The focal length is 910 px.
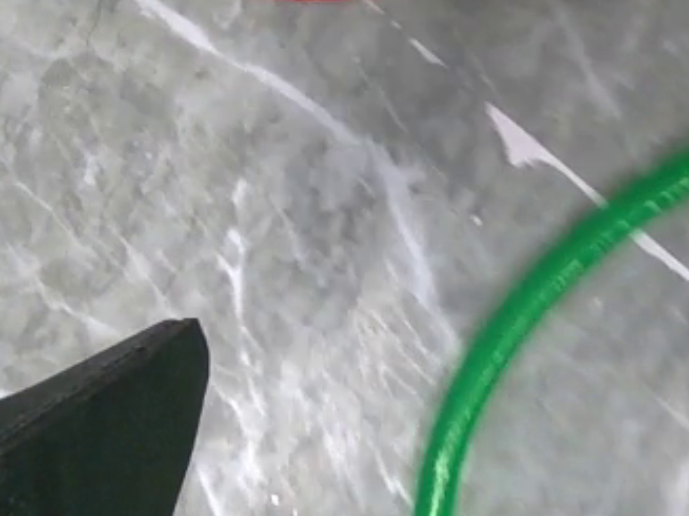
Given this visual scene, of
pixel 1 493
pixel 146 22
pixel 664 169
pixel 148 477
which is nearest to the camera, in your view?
pixel 1 493

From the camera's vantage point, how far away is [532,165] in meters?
0.27

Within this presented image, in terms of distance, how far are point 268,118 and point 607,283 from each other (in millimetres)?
113

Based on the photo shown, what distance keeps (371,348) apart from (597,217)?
7.9 centimetres

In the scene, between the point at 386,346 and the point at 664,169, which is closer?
the point at 664,169

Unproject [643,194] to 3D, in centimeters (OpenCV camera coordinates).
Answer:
(8.7, -1.8, 25.6)

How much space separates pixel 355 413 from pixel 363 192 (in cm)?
6.8

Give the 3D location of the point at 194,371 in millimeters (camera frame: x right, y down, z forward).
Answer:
(-23, 18, 154)

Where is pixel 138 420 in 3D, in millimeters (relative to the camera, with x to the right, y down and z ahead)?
(-27, 22, 129)

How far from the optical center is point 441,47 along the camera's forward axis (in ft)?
0.87

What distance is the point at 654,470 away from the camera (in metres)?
0.27

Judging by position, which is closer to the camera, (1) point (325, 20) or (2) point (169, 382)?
(2) point (169, 382)

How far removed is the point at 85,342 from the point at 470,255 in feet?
0.39

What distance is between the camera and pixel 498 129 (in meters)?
0.27

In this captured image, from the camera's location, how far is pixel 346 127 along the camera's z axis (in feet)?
0.90

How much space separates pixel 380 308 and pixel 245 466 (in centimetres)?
6.5

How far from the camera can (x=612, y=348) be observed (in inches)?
10.66

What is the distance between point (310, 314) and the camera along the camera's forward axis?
28.2 cm

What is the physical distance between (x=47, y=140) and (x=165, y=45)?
0.149ft

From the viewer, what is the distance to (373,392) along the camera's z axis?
0.929 feet

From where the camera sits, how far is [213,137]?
0.915 ft

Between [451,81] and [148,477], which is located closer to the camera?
[148,477]

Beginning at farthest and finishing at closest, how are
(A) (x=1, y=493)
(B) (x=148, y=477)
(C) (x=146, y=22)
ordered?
(C) (x=146, y=22), (B) (x=148, y=477), (A) (x=1, y=493)
